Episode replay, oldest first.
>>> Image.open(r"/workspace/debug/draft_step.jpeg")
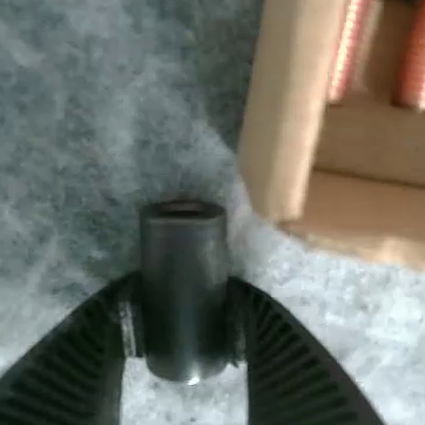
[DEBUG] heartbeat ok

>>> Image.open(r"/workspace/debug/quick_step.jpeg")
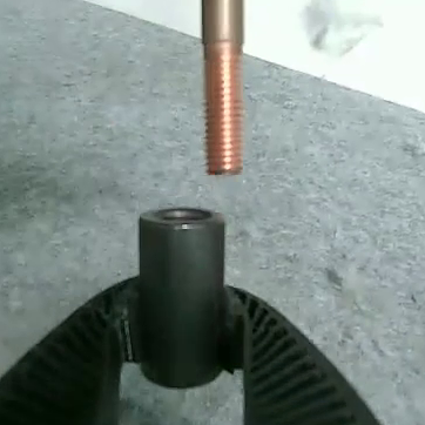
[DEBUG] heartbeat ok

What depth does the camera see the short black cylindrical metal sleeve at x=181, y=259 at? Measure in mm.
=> Close to 110 mm.
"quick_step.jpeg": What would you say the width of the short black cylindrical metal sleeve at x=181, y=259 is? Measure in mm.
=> My estimate is 19 mm.
